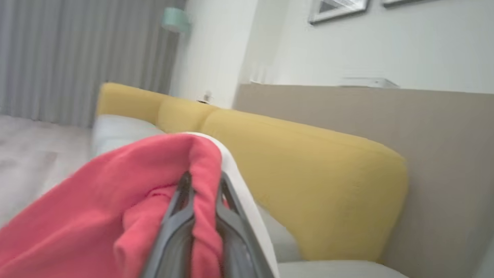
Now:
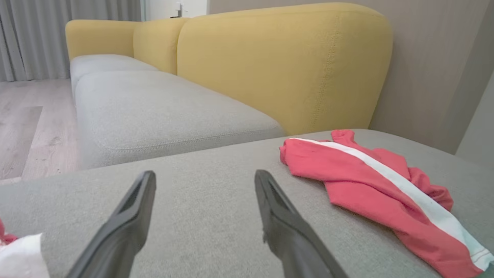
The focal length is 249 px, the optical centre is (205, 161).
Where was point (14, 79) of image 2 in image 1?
[38, 118]
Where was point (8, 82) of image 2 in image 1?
[32, 121]
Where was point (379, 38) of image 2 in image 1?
[396, 178]
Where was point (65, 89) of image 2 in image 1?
[84, 139]
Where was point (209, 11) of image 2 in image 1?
[235, 105]
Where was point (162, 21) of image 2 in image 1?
[190, 102]
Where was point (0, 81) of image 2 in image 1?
[25, 118]
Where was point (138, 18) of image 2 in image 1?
[167, 89]
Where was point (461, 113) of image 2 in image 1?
[473, 264]
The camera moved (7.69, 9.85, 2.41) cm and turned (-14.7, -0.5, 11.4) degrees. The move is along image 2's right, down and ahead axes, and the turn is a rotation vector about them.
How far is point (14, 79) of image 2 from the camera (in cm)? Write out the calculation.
Match in image 1: (38, 118)
Lens distortion: too large to triangulate
Estimated depth ≈ 285.7 cm
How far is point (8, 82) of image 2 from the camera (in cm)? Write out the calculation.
Match in image 1: (32, 121)
Lens distortion: too large to triangulate
Estimated depth ≈ 274.7 cm
